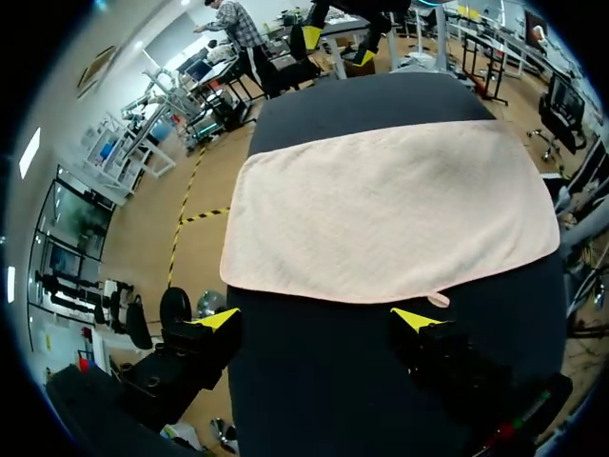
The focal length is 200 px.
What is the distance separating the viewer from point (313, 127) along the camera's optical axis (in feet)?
1.423

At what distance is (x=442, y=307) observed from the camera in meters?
0.230

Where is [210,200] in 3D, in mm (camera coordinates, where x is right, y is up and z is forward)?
(-866, 299, 1556)

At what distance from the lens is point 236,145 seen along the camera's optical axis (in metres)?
1.727

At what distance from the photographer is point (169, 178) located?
78.27 inches

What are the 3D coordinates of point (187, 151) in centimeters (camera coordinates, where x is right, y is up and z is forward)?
(-158.4, 106.6, 206.1)

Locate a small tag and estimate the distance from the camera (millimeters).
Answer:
(437, 301), 236 millimeters

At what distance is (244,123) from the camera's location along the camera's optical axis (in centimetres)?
181.6

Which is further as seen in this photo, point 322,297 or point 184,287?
point 184,287

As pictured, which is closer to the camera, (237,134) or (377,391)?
(377,391)

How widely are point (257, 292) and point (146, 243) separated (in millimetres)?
2264

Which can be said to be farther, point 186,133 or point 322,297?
point 186,133

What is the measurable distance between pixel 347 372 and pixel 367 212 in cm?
24.9

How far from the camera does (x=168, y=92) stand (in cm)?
142.5

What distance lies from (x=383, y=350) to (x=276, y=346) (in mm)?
163

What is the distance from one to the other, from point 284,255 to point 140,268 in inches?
90.51

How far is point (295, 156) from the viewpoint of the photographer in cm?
40.3

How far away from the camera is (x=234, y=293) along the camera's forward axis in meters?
0.338
